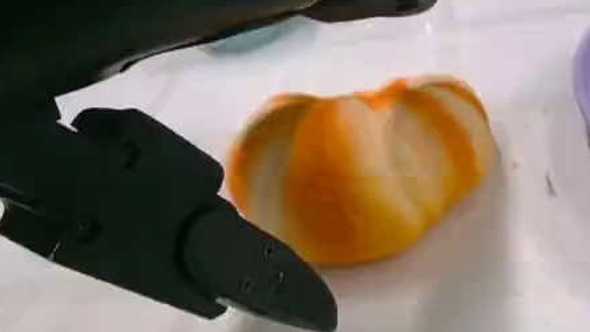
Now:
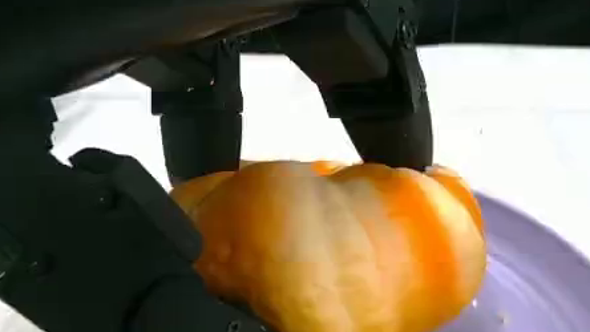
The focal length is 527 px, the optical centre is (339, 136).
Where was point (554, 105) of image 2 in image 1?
out of view
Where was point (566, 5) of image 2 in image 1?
out of view
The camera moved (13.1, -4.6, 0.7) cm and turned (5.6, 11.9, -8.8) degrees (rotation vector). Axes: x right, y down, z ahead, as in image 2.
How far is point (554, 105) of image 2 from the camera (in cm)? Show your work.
In image 1: out of view, so can't triangulate
Estimated depth ≈ 38.8 cm
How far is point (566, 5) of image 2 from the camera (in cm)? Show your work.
In image 1: out of view, so can't triangulate
Estimated depth ≈ 63.4 cm
